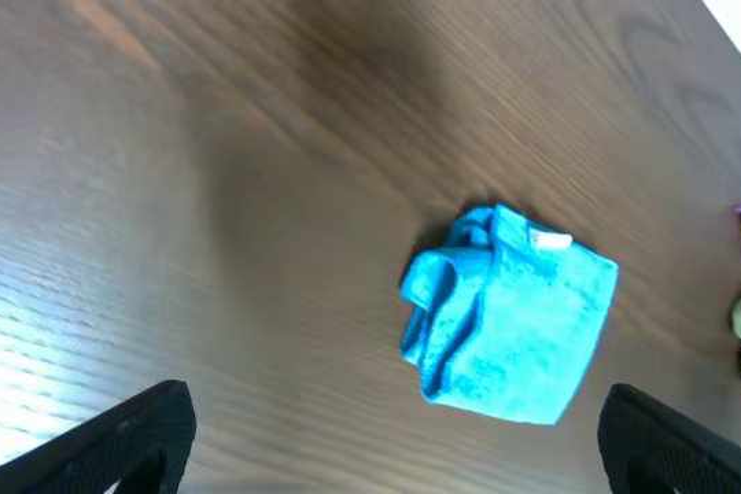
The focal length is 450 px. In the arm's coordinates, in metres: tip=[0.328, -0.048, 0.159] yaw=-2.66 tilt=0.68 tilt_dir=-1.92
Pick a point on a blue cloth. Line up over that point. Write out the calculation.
Blue cloth: at (508, 297)
Spot straight below the gripper: (230, 304)
Offset right in the image ≈ 0.160 m
Offset up in the image ≈ 0.000 m
Image right, in the arm's axes = (cos(yaw), sin(yaw)) = (cos(-2.66), sin(-2.66)) = (-0.886, -0.463)
Image up, in the arm's axes = (-sin(yaw), cos(yaw)) = (0.463, -0.886)
Move = offset right * image right + offset up * image up = 0.160 * (-0.886, -0.463) + 0.000 * (0.463, -0.886) = (-0.142, -0.074) m
Target = tip + move = (0.328, -0.048) + (-0.142, -0.074) = (0.186, -0.122) m
Length of the move = sqrt((-0.142)^2 + (-0.074)^2) = 0.160 m
Lined up already (within 0.02 m)? 0.160 >= 0.02, so no
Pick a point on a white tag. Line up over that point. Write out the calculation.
White tag: at (545, 240)
Spot straight below the gripper: (230, 304)
Offset right in the image ≈ 0.200 m
Offset up in the image ≈ 0.035 m
Image right, in the arm's axes = (cos(yaw), sin(yaw)) = (cos(-2.66), sin(-2.66)) = (-0.886, -0.463)
Image up, in the arm's axes = (-sin(yaw), cos(yaw)) = (0.463, -0.886)
Move = offset right * image right + offset up * image up = 0.200 * (-0.886, -0.463) + 0.035 * (0.463, -0.886) = (-0.161, -0.124) m
Target = tip + move = (0.328, -0.048) + (-0.161, -0.124) = (0.167, -0.172) m
Length of the move = sqrt((-0.161)^2 + (-0.124)^2) = 0.203 m
Lined up already (within 0.02 m)? 0.203 >= 0.02, so no
